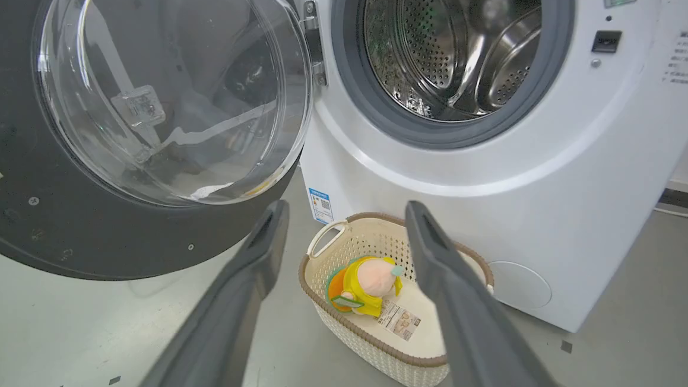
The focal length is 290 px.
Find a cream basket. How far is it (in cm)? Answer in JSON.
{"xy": [409, 360], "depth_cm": 37.7}
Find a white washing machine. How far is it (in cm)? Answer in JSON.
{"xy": [491, 99], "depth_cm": 73.4}
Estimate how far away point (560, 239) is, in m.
0.41
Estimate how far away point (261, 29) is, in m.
0.45
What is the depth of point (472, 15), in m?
0.67
